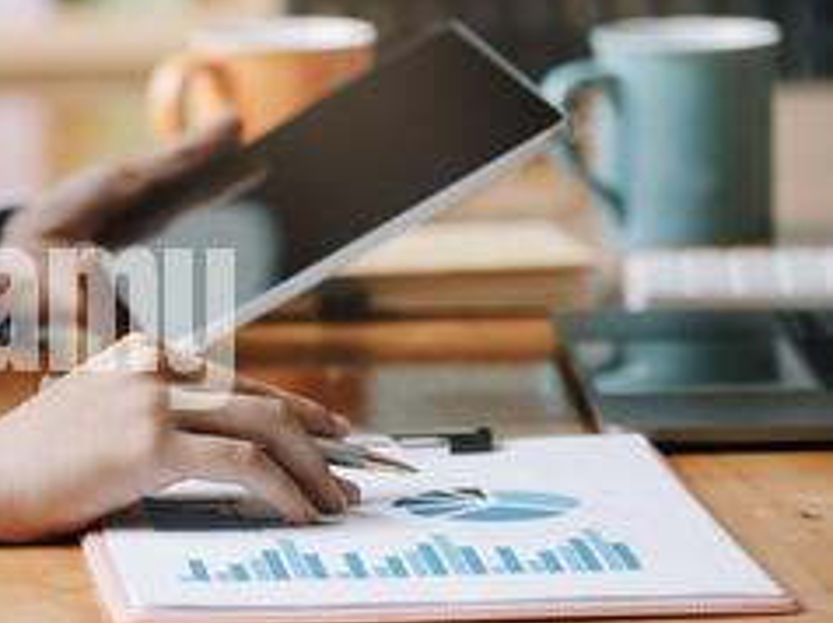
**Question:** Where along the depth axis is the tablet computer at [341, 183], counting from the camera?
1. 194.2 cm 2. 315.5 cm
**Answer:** 1

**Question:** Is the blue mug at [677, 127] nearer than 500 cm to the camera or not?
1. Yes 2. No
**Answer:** 1

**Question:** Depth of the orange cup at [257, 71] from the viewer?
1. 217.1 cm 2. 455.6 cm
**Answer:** 1

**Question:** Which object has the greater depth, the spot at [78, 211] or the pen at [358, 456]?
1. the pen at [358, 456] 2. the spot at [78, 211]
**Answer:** 2

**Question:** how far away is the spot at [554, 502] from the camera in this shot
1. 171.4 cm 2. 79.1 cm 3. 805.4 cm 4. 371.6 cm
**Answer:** 1

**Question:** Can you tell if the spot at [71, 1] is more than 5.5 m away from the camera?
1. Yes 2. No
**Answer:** 2

